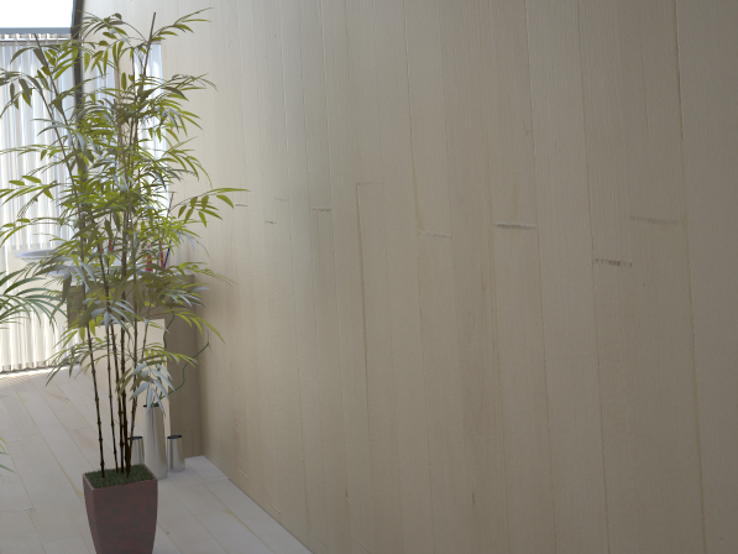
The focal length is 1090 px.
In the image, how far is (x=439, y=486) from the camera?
2701 mm

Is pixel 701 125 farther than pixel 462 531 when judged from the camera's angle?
No

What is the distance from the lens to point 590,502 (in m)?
2.11

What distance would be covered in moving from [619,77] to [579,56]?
128 millimetres

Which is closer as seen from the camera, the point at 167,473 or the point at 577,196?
the point at 577,196

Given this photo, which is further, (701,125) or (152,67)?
(152,67)

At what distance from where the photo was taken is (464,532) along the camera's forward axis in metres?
2.60

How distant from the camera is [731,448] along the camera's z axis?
5.70 ft

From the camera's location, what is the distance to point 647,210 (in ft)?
6.08

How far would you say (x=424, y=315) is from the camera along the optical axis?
2.68 m

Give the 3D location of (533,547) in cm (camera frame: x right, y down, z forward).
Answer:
(34, 55, 232)

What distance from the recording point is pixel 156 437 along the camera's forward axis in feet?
14.6

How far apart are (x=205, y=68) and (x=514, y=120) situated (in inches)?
91.8

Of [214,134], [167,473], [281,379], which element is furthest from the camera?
[167,473]

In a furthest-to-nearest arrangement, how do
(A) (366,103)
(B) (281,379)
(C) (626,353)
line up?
(B) (281,379), (A) (366,103), (C) (626,353)

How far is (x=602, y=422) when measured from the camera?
2.04 meters

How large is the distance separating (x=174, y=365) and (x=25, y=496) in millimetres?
774

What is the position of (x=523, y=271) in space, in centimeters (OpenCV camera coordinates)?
(31, -1, 224)

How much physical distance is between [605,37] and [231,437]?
2.83 m

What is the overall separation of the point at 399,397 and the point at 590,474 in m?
0.83

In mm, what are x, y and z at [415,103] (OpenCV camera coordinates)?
(113, -417, 2609)

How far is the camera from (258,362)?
395 centimetres

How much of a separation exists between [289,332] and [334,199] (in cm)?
63
